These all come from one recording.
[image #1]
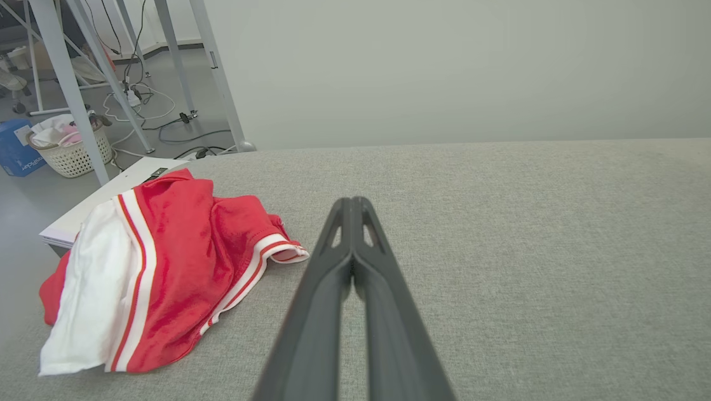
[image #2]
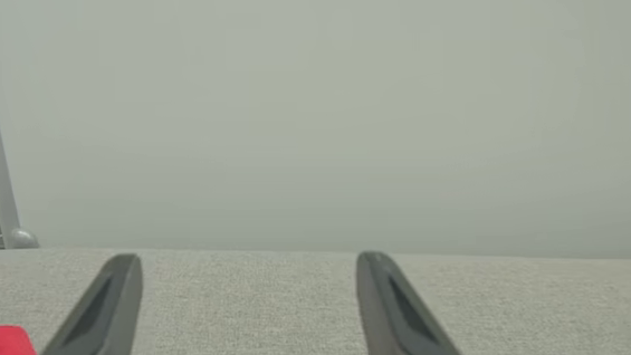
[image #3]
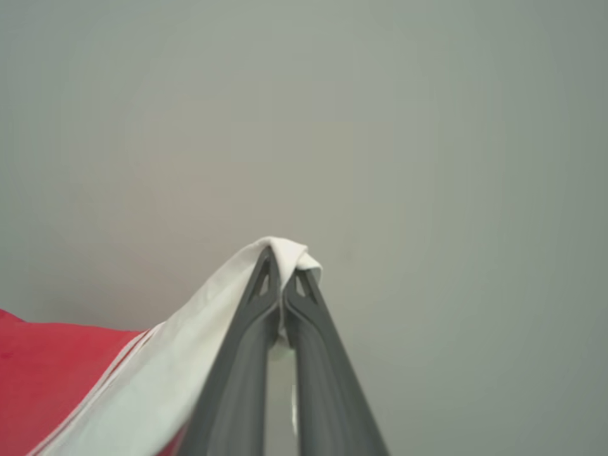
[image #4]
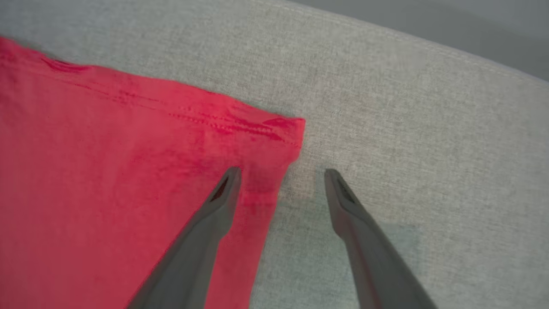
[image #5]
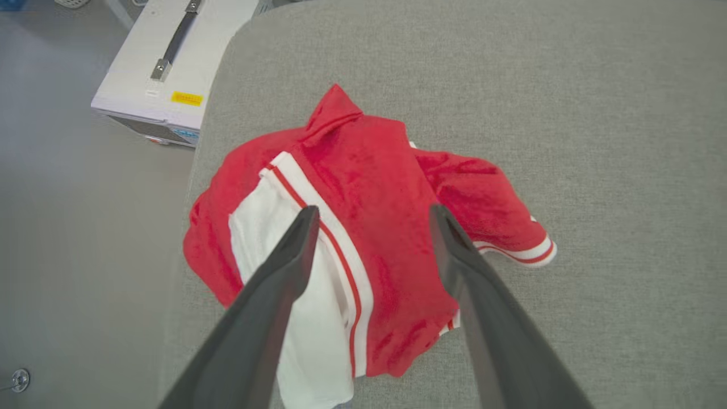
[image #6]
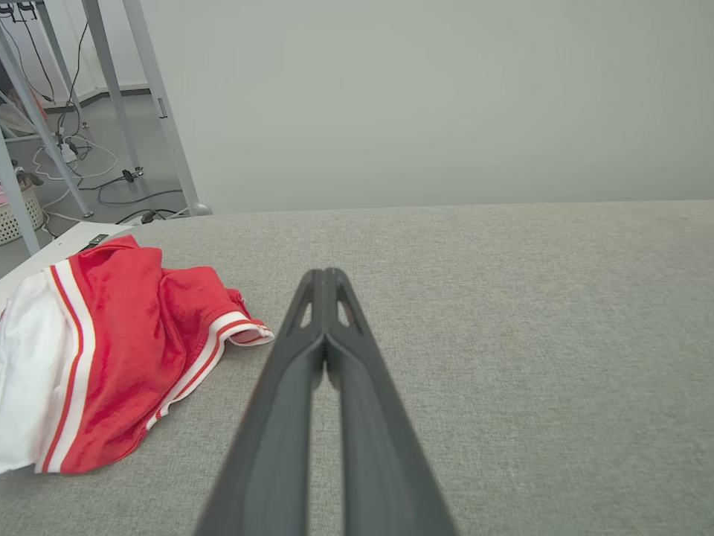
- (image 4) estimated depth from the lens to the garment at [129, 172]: 121 millimeters
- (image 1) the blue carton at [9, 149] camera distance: 1113 millimeters
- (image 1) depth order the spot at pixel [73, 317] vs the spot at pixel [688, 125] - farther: The spot at pixel [688, 125]
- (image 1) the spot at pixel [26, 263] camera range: 834 millimeters
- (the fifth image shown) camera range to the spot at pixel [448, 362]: 189 millimeters
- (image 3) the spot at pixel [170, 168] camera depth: 339 millimeters
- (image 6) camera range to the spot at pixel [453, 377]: 264 millimeters
